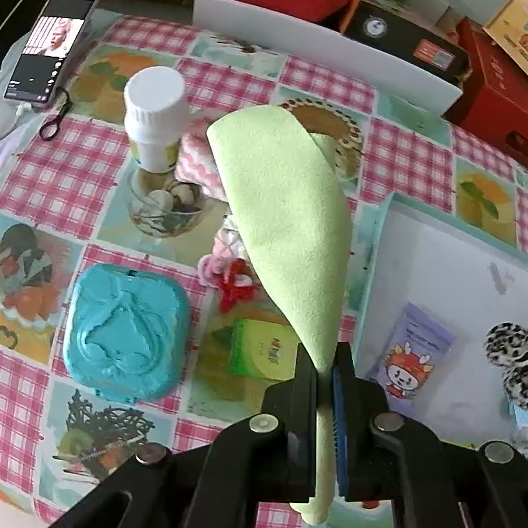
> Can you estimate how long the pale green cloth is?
approx. 7.7 centimetres
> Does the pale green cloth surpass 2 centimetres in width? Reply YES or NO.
YES
